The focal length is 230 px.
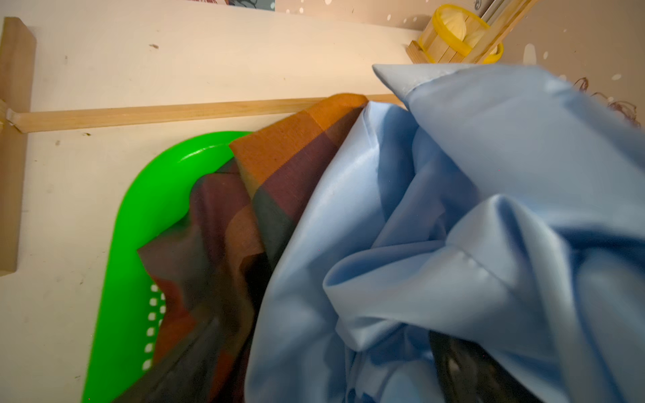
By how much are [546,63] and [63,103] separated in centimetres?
88.6

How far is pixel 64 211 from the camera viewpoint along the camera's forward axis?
20.7 centimetres

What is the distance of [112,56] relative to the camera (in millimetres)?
291

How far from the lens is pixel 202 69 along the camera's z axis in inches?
12.61

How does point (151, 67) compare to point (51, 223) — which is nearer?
point (51, 223)

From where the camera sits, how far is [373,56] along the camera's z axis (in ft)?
1.484

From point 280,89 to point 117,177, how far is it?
0.229 m

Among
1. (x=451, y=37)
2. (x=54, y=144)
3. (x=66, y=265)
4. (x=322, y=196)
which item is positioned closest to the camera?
(x=322, y=196)

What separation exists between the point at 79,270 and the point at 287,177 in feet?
0.694

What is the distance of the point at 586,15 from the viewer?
18.33 inches

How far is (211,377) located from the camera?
87 mm

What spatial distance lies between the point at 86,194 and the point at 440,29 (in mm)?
602

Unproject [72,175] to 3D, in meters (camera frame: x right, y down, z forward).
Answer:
(-0.244, -0.020, 0.221)

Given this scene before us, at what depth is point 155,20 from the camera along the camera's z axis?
33.8 cm

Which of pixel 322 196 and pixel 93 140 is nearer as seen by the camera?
pixel 322 196

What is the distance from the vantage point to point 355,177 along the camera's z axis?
0.386 ft

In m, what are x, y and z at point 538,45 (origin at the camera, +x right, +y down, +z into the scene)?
(0.523, -0.341, 0.542)
